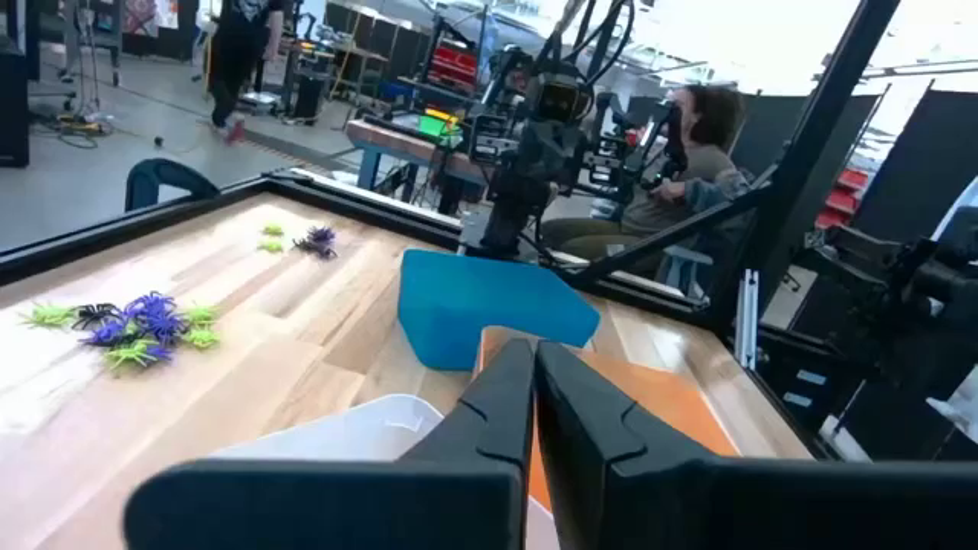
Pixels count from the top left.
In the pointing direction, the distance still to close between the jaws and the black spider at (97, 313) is 24.2 cm.
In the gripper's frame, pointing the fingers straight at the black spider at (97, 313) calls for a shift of 31.1 cm left and 9.6 cm down.
